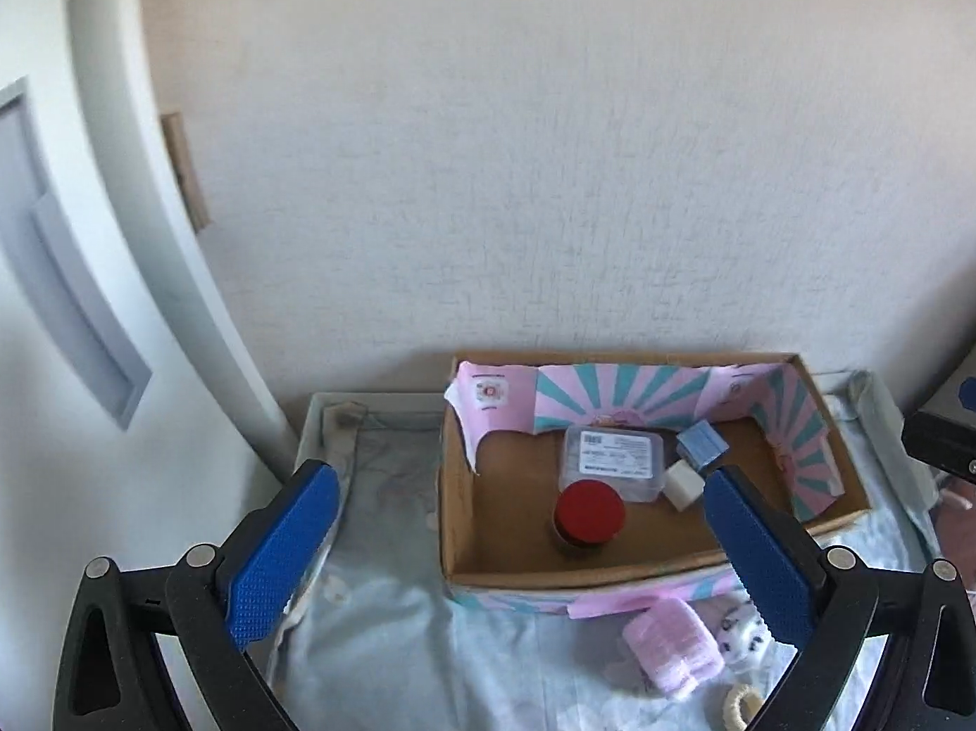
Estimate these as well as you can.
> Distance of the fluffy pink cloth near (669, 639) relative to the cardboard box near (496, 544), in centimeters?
16.1 centimeters.
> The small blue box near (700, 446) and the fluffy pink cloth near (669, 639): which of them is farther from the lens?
The small blue box.
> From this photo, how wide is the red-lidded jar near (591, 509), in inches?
2.3 inches.
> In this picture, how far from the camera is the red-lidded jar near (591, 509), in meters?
0.313 meters.
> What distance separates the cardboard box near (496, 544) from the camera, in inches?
13.2 inches.
